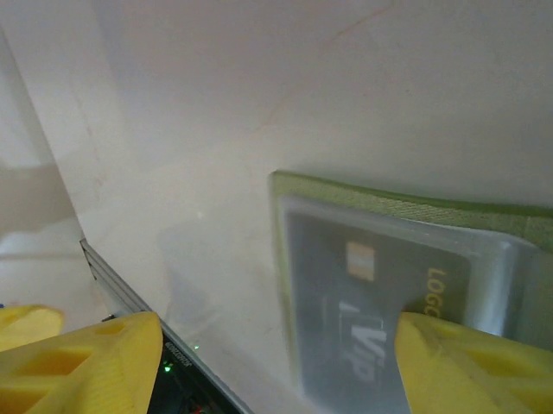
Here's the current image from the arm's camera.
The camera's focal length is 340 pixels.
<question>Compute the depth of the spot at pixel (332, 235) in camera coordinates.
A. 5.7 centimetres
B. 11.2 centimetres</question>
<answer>B</answer>
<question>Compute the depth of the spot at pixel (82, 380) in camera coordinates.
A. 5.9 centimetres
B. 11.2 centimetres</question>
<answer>A</answer>
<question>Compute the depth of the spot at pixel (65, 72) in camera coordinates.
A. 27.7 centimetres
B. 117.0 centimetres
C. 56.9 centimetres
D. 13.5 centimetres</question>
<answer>A</answer>
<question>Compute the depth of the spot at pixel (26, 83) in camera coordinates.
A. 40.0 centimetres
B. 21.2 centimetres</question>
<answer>A</answer>
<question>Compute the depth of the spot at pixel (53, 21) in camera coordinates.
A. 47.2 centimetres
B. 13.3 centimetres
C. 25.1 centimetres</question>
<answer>C</answer>
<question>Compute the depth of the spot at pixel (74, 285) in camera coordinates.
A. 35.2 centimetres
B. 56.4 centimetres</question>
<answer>B</answer>
